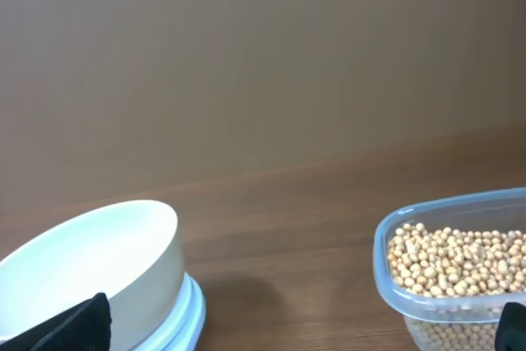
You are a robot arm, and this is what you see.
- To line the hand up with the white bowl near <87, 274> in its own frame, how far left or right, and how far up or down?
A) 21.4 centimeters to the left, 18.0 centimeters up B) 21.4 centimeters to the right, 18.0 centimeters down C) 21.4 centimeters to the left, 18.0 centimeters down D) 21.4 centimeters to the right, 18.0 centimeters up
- C
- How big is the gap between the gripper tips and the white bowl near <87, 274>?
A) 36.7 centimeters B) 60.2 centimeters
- A
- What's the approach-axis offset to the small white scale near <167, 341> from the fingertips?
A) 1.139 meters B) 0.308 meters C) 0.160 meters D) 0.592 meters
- C
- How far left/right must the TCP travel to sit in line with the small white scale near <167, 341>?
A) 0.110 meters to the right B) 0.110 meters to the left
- B
